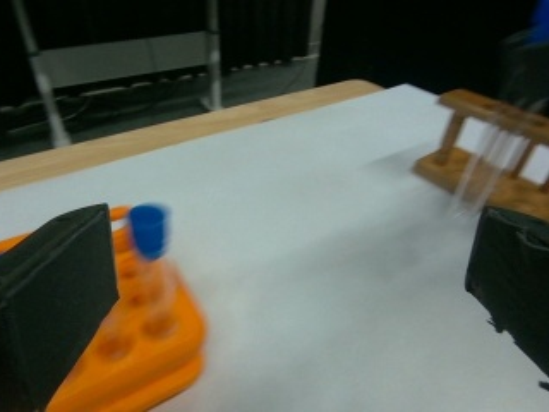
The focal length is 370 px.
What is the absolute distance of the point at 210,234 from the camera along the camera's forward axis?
0.307 metres

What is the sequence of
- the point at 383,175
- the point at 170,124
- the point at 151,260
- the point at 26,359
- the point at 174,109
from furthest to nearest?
the point at 174,109
the point at 170,124
the point at 383,175
the point at 151,260
the point at 26,359

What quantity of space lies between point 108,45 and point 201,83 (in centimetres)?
75.3

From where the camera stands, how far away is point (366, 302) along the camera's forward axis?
263 mm

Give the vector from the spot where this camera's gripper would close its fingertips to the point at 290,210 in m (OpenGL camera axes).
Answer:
(0.011, 0.004, -0.226)

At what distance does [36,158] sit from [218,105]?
5.008 ft

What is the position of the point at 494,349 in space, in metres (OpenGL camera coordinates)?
(0.139, -0.091, -0.241)

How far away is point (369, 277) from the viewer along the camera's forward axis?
28.2 cm

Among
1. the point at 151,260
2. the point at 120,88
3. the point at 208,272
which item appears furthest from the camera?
the point at 120,88

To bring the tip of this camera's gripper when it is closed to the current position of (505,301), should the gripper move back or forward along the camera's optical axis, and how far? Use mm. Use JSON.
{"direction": "back", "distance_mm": 36}

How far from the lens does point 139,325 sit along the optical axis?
7.12 inches

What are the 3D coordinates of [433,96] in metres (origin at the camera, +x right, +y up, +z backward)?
(0.242, 0.167, -0.581)

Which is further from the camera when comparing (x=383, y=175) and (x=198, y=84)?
(x=198, y=84)

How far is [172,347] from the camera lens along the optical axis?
175mm

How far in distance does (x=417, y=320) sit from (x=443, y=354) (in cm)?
2.6

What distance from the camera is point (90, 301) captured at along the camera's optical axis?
2.92 inches

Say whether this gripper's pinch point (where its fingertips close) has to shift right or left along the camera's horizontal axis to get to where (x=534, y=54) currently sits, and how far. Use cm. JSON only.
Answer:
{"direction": "right", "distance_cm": 10.4}

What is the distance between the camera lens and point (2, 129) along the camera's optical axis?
53.70 inches

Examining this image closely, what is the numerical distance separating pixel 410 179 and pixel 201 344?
289mm

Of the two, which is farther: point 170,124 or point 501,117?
point 170,124

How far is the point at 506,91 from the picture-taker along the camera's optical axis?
17.9cm

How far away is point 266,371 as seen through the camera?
0.218 meters

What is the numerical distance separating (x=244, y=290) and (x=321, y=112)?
12.75 inches

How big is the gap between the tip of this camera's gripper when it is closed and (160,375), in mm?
118

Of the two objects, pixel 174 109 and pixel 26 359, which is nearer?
pixel 26 359

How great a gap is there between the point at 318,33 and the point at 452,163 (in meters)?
2.544

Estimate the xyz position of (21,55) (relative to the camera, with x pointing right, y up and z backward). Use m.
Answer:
(-1.226, 0.728, -1.731)
